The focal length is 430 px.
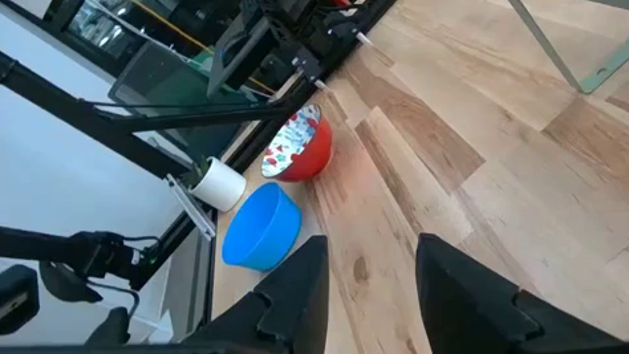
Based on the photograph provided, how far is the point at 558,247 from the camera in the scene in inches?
10.63

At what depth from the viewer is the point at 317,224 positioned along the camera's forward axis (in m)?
0.52

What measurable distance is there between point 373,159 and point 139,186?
311.7 centimetres

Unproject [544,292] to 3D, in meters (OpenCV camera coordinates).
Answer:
(0.145, 0.072, 0.261)

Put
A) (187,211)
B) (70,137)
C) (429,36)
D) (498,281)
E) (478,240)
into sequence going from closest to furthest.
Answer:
(498,281), (478,240), (429,36), (187,211), (70,137)

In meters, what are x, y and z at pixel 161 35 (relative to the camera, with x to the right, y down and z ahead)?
(-1.215, -1.129, 3.458)

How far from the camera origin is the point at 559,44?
369 mm

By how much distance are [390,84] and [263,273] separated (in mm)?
304

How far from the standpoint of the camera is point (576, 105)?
0.32 m

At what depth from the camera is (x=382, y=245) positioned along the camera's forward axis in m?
0.41

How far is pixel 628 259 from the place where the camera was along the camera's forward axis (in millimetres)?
233

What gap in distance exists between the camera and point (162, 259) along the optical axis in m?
0.91

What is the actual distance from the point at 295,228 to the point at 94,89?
3.40m

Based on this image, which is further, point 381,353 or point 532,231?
point 381,353

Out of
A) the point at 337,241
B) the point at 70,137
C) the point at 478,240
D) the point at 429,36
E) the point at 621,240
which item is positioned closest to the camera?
the point at 621,240

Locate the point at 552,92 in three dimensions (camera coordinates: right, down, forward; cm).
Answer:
(19.8, -7.1, 34.6)

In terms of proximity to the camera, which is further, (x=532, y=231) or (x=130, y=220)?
(x=130, y=220)

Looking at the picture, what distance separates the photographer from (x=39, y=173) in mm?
3033

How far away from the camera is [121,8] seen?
3341 mm

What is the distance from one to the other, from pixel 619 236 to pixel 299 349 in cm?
25.8

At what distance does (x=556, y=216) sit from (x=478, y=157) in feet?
0.34

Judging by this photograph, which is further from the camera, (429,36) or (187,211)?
(187,211)

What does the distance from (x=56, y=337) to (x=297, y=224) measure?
3.16m
